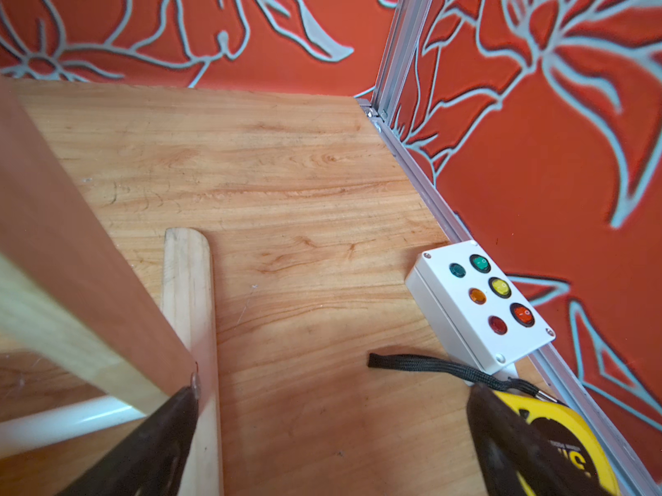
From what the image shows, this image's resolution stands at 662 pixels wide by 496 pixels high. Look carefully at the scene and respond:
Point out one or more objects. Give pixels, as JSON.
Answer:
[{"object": "yellow tape measure", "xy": [564, 446]}]

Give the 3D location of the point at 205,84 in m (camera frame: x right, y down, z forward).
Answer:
(-0.189, -0.228, 0.413)

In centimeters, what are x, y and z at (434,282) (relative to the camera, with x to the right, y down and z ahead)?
(7.3, 2.2, 19.6)

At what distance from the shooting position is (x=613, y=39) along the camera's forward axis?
0.20 m

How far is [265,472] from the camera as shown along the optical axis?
5.56 inches

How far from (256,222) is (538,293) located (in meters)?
0.28

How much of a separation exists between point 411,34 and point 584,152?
0.30m

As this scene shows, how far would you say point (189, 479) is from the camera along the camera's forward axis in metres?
0.13

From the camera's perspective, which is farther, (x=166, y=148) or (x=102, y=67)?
(x=102, y=67)

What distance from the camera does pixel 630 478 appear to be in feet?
0.68

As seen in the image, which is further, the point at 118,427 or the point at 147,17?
the point at 147,17

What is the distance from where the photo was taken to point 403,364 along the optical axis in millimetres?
180

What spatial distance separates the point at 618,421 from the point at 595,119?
226 mm

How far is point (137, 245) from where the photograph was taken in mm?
205

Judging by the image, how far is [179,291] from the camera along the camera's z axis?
0.18 meters

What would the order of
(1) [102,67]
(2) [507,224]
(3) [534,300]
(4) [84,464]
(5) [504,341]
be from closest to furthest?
(4) [84,464]
(5) [504,341]
(3) [534,300]
(2) [507,224]
(1) [102,67]

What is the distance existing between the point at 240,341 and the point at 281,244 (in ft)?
0.27

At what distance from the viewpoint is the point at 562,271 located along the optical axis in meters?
0.25
